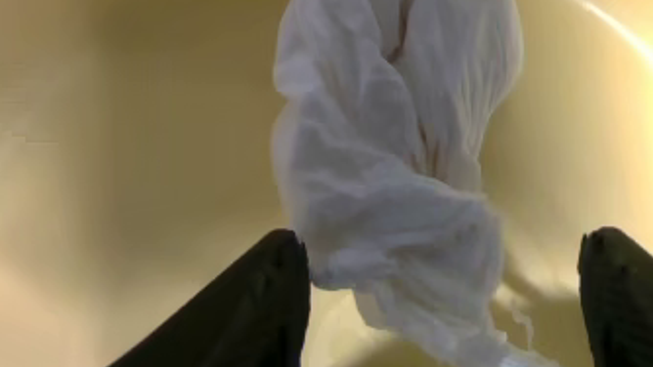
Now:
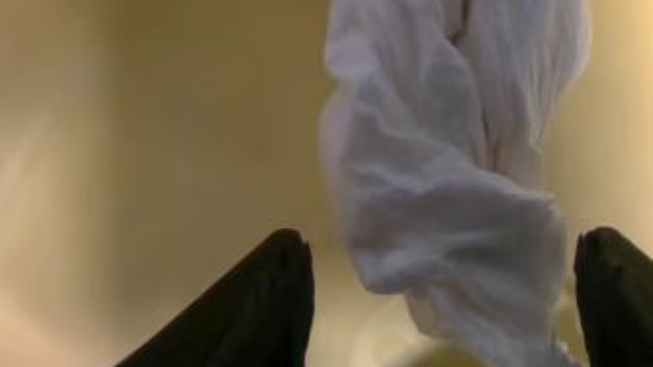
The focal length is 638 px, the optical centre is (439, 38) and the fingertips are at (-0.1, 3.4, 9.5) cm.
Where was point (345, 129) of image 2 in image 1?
[292, 141]
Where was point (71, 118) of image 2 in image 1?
[60, 115]
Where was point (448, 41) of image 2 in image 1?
[385, 60]
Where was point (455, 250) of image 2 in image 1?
[396, 248]
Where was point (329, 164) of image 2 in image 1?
[280, 171]
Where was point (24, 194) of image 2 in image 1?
[13, 179]
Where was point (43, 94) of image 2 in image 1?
[35, 94]
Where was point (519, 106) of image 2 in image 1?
[452, 116]
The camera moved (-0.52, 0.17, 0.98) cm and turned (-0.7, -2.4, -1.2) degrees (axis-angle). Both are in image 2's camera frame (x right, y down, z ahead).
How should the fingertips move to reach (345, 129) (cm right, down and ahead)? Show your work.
Match in image 1: (292, 141)
Lens distortion: small
Without the rotation = (292, 141) rotated by (0.7, 2.4, 1.2) degrees = (318, 129)
Shift in x = 318 - 345 = -27 px
Pixels from centre = 318 - 439 = -121 px
Depth = (focal length * move right - pixels from centre * move ahead) / shift = (638 * (-0.52) - (-121) * 0.98) / (-27) = (-331.76 - (-118.58)) / (-27) = -213.18 / (-27) = 7.9 cm
Right of the camera = (x - centre x) * depth / focal length = (345 - 439) * 7.9 / 638 = -1.2 cm
Down from the camera = (y - centre y) * depth / focal length = (129 - 38) * 7.9 / 638 = 1.1 cm
Offset = (right, down, depth) - fingertips = (-1.2, 1.1, 7.9) - (-0.1, 3.4, 9.5) = (-1.1, -2.3, -1.6) cm
Between the fingers? no
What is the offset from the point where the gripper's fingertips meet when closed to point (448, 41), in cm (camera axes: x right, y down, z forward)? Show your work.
Match in image 1: (385, 60)
Lens distortion: small
Without the rotation = (385, 60) rotated by (0.7, 2.4, 1.2) degrees = (411, 51)
Shift in x = 411 - 448 = -37 px
Pixels from centre = 411 - 439 = -28 px
Depth = (focal length * move right - pixels from centre * move ahead) / shift = (638 * (-0.52) - (-28) * 0.98) / (-37) = (-331.76 - (-27.44)) / (-37) = -304.32 / (-37) = 8.2 cm
Right of the camera = (x - centre x) * depth / focal length = (448 - 439) * 8.2 / 638 = 0.1 cm
Down from the camera = (y - centre y) * depth / focal length = (41 - 38) * 8.2 / 638 = 0.0 cm
Offset = (right, down, depth) - fingertips = (0.1, 0.0, 8.2) - (-0.1, 3.4, 9.5) = (0.2, -3.4, -1.3) cm
Between the fingers? no
